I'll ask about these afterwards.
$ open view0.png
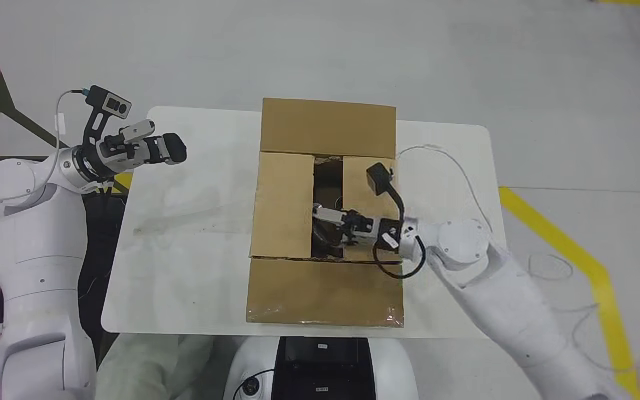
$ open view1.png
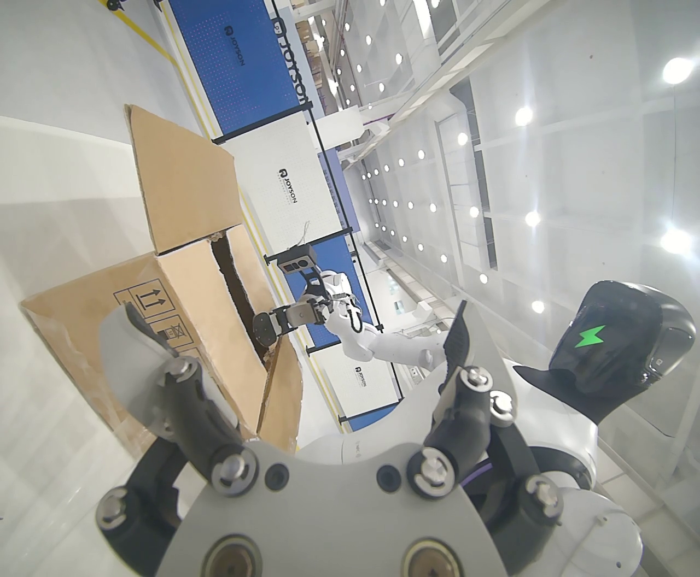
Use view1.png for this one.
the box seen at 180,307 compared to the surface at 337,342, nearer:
the box seen at 180,307
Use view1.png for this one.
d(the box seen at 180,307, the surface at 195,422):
0.191 metres
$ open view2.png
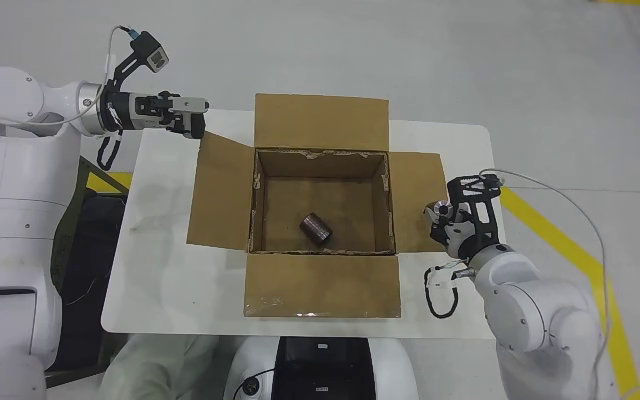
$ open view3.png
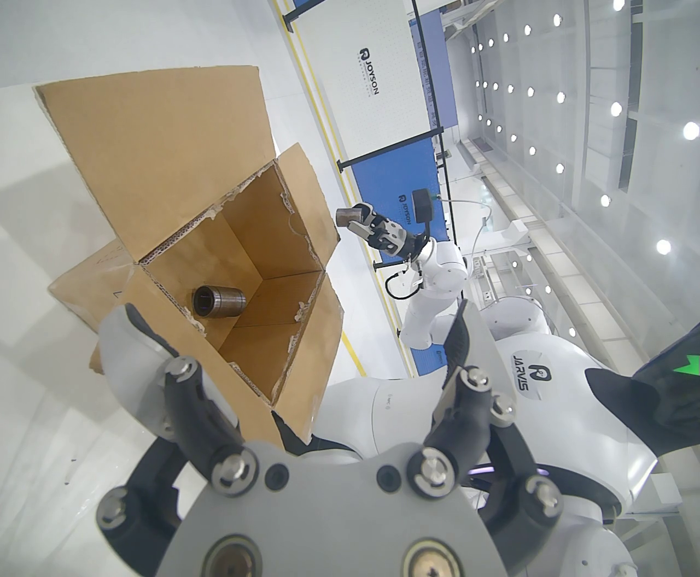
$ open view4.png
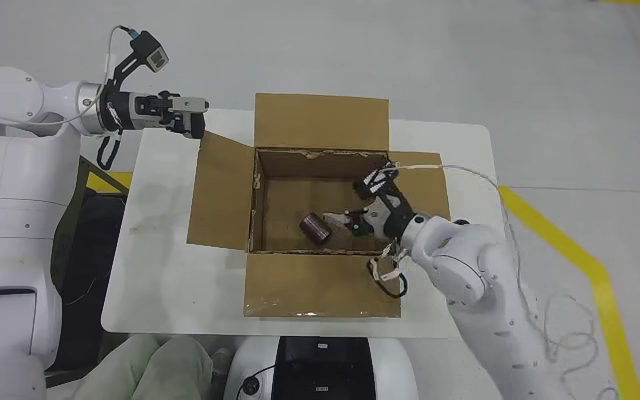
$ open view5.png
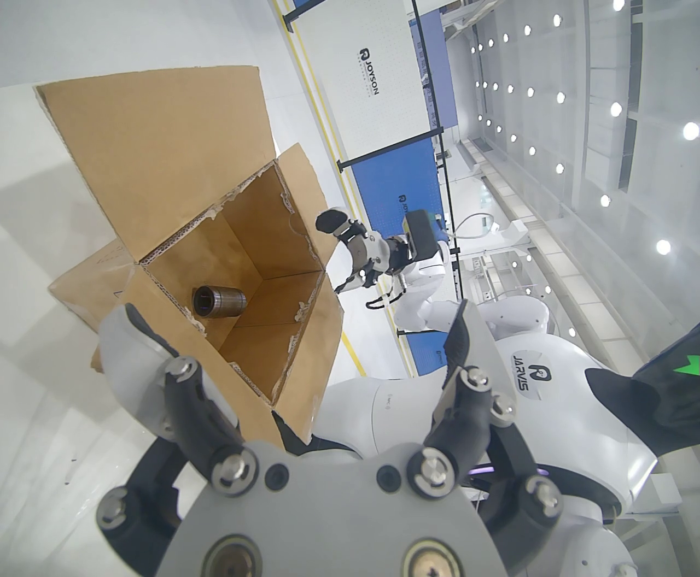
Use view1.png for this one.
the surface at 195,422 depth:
0.067 metres
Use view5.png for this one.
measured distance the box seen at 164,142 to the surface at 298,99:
2.764 metres
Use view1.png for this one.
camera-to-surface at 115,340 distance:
0.079 metres
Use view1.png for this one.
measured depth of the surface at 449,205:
6.160 metres
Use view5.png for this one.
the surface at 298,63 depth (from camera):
2.493 metres
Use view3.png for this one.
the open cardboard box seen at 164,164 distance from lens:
0.209 metres
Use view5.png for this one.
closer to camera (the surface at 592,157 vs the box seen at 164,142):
the box seen at 164,142
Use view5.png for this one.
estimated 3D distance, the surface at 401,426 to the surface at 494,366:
0.521 metres
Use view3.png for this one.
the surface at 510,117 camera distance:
6.082 metres
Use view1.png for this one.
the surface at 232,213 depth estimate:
0.436 metres
